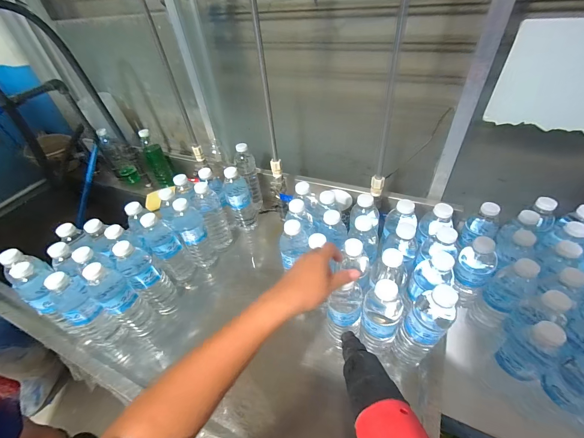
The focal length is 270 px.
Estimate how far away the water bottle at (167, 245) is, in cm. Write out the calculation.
Endpoints: (142, 215), (191, 281)
Physical span ≈ 19.2 cm
Span in pixels = √((191 − 142)² + (281 − 215)²) = 82 px
Distance = focal length × physical span ÷ span in pixels = 270 × 19.2 ÷ 82 = 63.2 cm
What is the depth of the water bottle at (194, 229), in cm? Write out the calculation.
Endpoints: (174, 200), (214, 264)
Physical span ≈ 18.1 cm
Span in pixels = √((214 − 174)² + (264 − 200)²) = 75 px
Distance = focal length × physical span ÷ span in pixels = 270 × 18.1 ÷ 75 = 65.2 cm
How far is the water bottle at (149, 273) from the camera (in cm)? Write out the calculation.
Endpoints: (114, 243), (177, 309)
Physical span ≈ 19.5 cm
Span in pixels = √((177 − 114)² + (309 − 243)²) = 91 px
Distance = focal length × physical span ÷ span in pixels = 270 × 19.5 ÷ 91 = 57.9 cm
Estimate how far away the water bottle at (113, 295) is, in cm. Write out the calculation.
Endpoints: (87, 265), (151, 332)
Physical span ≈ 19.0 cm
Span in pixels = √((151 − 87)² + (332 − 265)²) = 93 px
Distance = focal length × physical span ÷ span in pixels = 270 × 19.0 ÷ 93 = 55.2 cm
